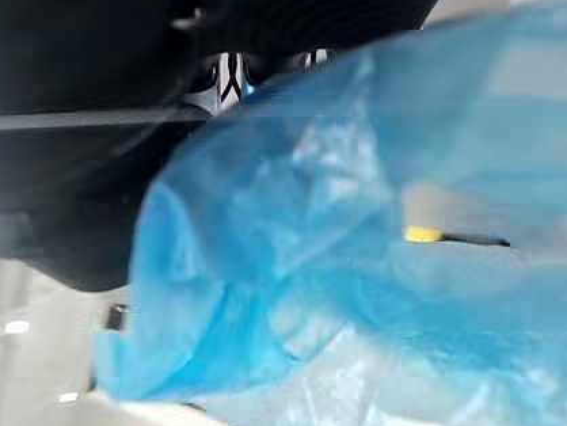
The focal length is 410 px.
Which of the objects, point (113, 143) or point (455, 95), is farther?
point (455, 95)

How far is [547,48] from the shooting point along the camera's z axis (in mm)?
104

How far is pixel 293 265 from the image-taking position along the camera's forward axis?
8.6cm

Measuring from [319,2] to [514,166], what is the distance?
0.208ft

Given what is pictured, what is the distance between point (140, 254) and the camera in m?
0.079

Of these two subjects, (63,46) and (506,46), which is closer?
(63,46)

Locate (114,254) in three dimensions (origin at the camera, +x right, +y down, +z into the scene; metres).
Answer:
(-0.042, 0.010, 0.097)

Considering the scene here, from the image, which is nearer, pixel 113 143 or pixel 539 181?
pixel 113 143

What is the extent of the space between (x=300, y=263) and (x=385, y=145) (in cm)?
3.2

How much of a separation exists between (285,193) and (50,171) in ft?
0.143

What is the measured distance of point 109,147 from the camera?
7.0 centimetres

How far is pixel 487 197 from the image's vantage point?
0.106 metres

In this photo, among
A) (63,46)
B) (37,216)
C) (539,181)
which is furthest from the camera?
(539,181)

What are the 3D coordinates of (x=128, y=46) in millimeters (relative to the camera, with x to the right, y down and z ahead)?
(-23, -25, 58)

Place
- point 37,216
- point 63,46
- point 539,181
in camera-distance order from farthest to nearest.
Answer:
1. point 539,181
2. point 37,216
3. point 63,46

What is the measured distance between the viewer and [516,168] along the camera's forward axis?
0.105 metres

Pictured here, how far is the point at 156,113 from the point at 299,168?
0.029 meters

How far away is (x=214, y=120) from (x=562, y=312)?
0.324 feet

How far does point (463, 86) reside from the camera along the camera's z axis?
99 millimetres

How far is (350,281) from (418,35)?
2.14 inches

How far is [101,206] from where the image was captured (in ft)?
0.271

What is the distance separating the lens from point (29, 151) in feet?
0.211

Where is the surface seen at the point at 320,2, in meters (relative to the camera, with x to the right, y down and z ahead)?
(0.007, -0.038, 0.074)
